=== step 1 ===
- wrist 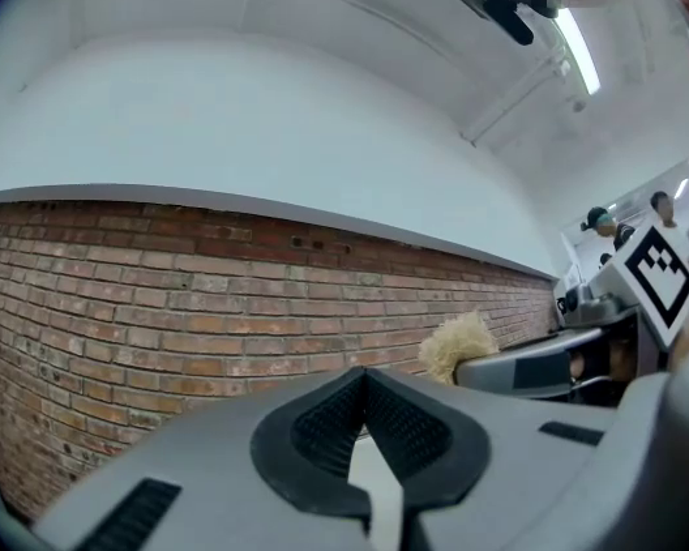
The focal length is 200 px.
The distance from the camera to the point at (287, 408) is 2.5 inches.
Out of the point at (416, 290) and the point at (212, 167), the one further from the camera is the point at (416, 290).
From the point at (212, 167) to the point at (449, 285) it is 45.0 inches.
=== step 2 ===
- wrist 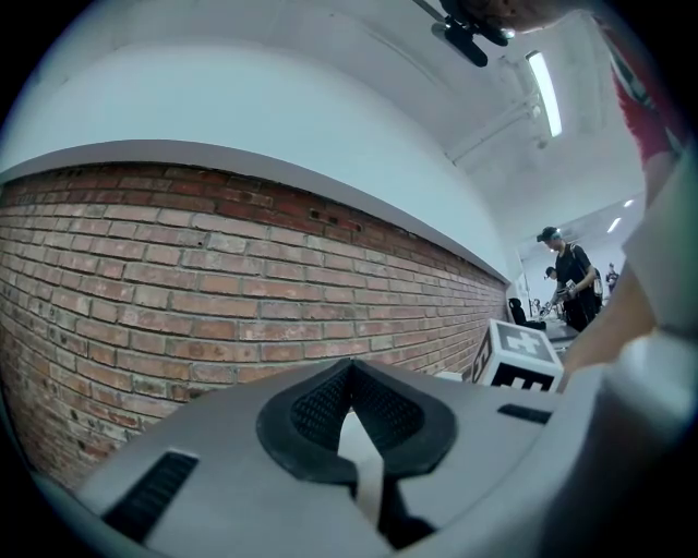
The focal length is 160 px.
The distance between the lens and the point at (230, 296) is 15.4 inches.
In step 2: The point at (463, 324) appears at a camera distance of 40.7 inches.
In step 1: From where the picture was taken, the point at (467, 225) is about 38.6 inches away.
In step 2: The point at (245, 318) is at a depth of 15.7 inches.
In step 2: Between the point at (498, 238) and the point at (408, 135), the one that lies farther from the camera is the point at (498, 238).
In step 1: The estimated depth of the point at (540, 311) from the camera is 58.4 inches.
